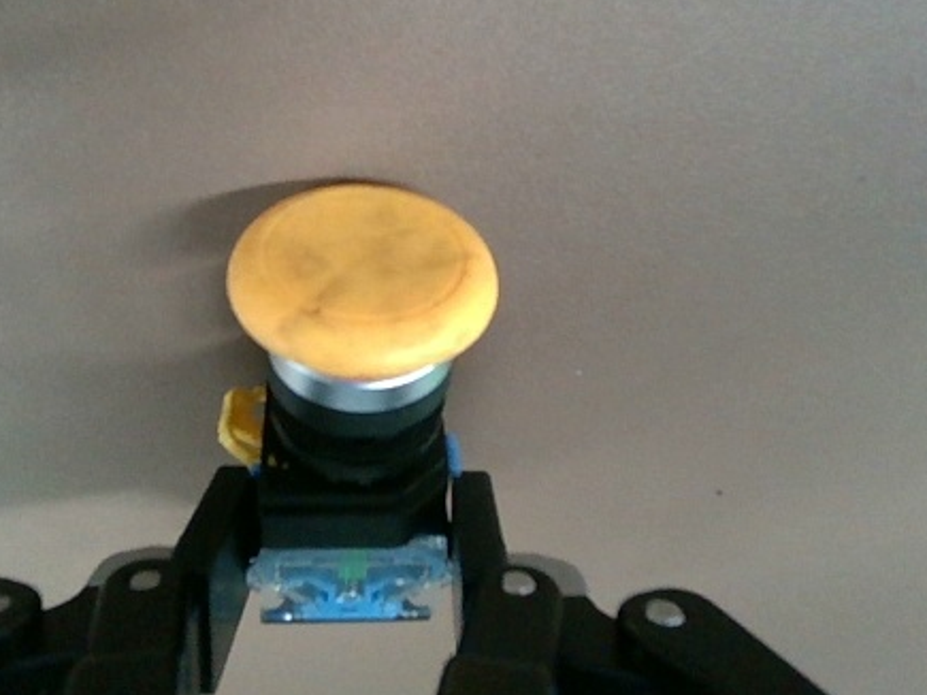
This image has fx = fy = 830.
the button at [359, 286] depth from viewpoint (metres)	0.12
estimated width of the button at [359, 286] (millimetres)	38
